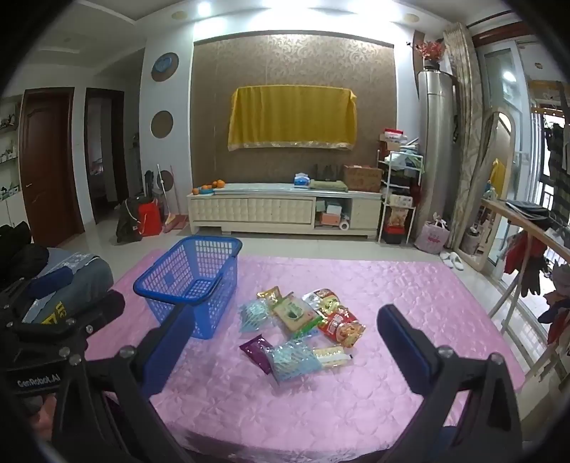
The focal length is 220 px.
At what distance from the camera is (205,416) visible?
0.818ft

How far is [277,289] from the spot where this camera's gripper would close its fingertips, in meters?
0.42

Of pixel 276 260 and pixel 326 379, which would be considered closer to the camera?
pixel 326 379

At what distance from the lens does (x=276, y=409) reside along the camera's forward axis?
27.7 cm

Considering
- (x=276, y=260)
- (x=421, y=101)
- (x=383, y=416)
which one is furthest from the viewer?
(x=421, y=101)

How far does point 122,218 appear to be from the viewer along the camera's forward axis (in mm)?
1682

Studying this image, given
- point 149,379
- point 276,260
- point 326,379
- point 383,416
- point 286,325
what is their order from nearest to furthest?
1. point 149,379
2. point 383,416
3. point 326,379
4. point 286,325
5. point 276,260

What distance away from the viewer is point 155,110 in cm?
174.7

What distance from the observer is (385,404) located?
26.6cm

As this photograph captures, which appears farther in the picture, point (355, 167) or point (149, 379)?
point (355, 167)

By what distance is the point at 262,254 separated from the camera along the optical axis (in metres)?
1.64

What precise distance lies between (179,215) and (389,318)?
2.49 metres

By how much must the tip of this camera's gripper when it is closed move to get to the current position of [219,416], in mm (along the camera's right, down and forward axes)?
(-108, 243, 126)

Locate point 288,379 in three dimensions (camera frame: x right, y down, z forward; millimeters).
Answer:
(4, 244, 334)

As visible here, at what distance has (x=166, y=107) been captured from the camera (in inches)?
68.41

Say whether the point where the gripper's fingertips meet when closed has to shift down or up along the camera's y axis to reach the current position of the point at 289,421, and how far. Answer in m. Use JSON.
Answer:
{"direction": "down", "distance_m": 0.245}

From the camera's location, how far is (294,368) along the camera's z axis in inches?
12.58

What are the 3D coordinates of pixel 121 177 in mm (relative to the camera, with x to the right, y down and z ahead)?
(-2868, -1133, 2875)

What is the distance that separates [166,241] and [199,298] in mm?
1794

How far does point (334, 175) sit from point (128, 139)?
131.70 inches

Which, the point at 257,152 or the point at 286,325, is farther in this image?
the point at 257,152

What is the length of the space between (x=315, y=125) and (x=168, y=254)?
5.815 ft

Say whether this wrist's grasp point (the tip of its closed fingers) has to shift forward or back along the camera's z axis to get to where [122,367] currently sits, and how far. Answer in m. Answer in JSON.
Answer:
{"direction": "back", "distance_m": 0.076}

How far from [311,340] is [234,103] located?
2.02m

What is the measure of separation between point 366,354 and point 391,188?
1634 millimetres

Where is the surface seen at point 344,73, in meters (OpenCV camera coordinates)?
(0.561, -1.624, 1.573)

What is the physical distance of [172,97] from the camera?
1.69 metres
